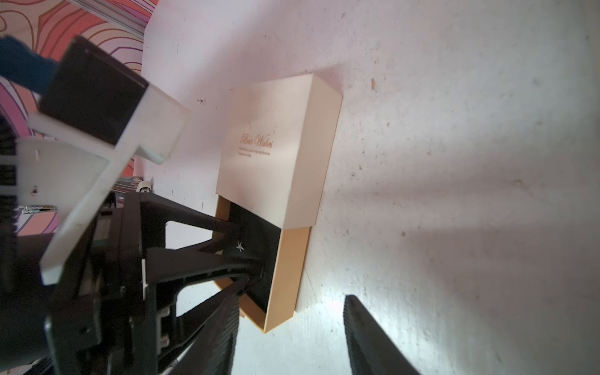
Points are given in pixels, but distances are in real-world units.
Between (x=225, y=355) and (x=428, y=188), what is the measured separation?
12.0 centimetres

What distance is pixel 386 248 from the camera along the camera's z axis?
0.127 meters

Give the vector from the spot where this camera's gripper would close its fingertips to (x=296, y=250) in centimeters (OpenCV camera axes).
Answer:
(0.4, -0.6, 6.2)

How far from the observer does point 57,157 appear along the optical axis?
0.331 feet

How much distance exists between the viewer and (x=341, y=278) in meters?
0.145

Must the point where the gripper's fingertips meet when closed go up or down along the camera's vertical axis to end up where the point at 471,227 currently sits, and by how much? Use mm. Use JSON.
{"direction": "up", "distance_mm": 32}

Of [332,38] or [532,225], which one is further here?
[332,38]

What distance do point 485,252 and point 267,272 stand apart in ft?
0.468

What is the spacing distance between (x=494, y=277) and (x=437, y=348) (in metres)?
0.044

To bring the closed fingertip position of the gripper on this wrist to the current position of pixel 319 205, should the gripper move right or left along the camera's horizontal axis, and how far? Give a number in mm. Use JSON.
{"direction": "right", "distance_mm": 22}

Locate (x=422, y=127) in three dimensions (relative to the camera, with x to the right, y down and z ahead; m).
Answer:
(0.074, -0.031, 0.118)

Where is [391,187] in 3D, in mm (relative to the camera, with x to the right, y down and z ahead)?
(61, 0, 127)

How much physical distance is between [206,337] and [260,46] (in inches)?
9.77

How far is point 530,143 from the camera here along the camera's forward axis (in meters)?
0.090

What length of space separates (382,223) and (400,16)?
121mm

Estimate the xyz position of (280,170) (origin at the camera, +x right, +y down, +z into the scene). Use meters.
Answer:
(-0.007, -0.011, 0.145)

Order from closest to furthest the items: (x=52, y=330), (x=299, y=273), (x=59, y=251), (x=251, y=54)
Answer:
(x=52, y=330), (x=59, y=251), (x=299, y=273), (x=251, y=54)

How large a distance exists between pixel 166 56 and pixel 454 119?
1.855 feet

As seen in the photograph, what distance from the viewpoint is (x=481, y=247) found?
9.9 cm

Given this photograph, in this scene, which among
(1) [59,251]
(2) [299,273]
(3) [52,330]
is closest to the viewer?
(3) [52,330]

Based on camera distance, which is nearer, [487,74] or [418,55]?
[487,74]

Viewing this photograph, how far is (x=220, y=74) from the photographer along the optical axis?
0.288 metres

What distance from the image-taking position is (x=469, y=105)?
0.344 feet

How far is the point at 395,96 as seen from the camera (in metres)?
0.129

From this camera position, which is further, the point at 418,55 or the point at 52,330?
the point at 418,55

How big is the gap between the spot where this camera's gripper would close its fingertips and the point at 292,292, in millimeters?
73

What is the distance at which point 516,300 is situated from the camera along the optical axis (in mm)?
90
